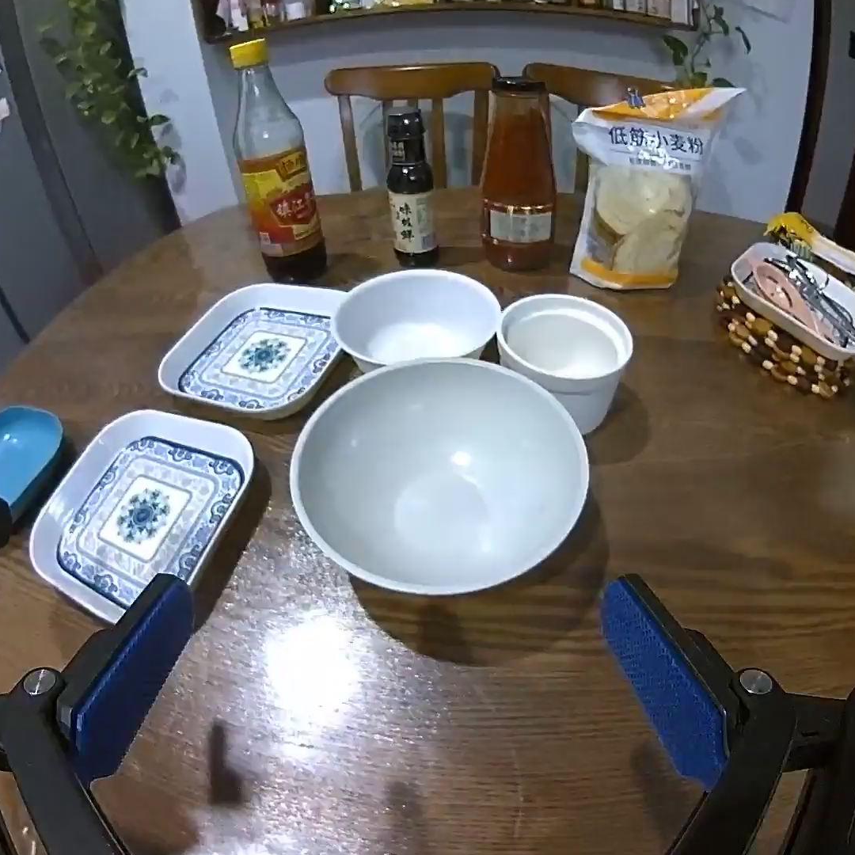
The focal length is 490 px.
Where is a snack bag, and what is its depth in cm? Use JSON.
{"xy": [650, 149], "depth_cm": 32.4}
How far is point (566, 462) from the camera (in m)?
0.23
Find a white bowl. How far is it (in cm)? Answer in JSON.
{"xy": [439, 474], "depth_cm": 28.1}
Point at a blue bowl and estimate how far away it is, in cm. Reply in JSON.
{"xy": [8, 460], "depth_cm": 33.1}
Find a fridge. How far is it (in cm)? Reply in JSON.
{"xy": [17, 199], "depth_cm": 85.8}
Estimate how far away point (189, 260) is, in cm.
54.6
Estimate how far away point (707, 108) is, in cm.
28.5
